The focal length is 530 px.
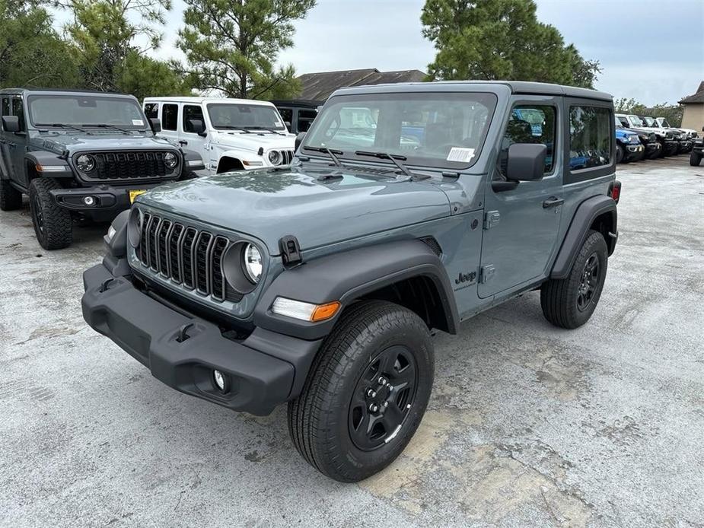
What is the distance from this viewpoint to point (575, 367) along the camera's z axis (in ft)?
12.1

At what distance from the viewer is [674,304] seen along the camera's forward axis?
503cm

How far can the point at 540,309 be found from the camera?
474 centimetres

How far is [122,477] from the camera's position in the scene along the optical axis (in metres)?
2.50

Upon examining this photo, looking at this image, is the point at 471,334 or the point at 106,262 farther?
the point at 471,334

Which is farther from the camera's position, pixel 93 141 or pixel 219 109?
pixel 219 109

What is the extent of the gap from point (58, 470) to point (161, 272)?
105 cm

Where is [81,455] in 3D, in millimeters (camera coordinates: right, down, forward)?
(-1340, 950, 2646)

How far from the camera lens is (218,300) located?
7.63ft

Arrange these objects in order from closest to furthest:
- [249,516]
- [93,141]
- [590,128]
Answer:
1. [249,516]
2. [590,128]
3. [93,141]

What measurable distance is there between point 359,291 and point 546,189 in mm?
1868

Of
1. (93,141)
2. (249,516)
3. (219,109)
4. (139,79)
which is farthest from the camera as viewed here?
(139,79)

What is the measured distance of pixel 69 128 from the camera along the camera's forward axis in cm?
696

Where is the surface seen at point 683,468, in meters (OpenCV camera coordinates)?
(1.64, 1.01, 2.64)

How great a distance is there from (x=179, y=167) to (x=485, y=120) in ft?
15.6

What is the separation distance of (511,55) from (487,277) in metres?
19.3

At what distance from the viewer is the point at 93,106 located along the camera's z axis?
287 inches

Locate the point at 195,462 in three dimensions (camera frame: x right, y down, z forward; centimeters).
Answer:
(-77, 98, 262)

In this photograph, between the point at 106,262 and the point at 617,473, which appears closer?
the point at 617,473

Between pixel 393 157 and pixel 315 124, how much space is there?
885 millimetres

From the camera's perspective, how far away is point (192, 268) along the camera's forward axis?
2426 millimetres

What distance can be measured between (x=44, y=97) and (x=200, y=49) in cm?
775

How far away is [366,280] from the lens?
7.23ft
